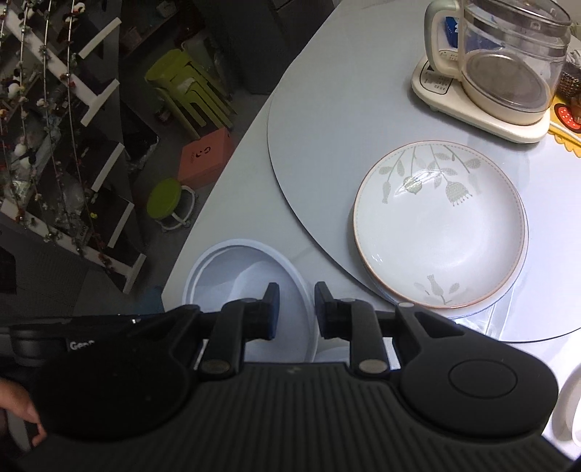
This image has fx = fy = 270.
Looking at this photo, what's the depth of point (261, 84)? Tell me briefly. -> The depth is 1.68 metres.
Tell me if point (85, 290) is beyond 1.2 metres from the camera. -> Yes
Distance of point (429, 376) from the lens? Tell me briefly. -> It's about 0.05 metres away.
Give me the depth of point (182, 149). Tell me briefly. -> Maybe 1.73 metres.
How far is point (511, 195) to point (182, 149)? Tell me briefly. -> approx 1.89 metres
